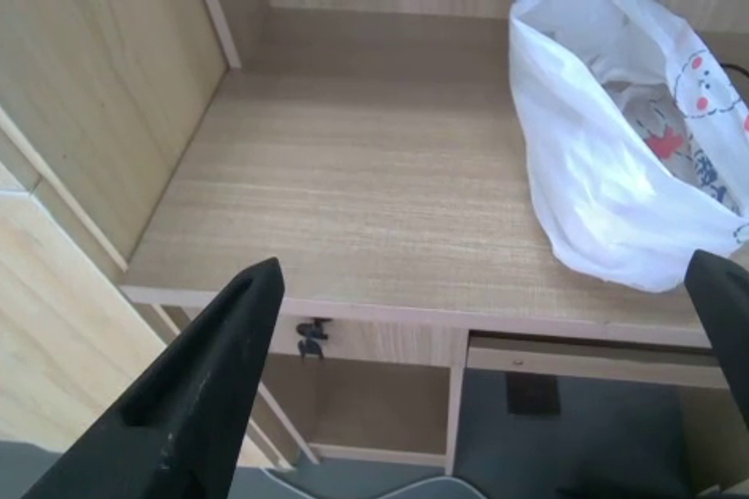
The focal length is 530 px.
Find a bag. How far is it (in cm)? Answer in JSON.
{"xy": [657, 171], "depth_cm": 37.6}
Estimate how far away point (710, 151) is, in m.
0.488
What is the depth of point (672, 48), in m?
0.525
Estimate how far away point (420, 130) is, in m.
0.585
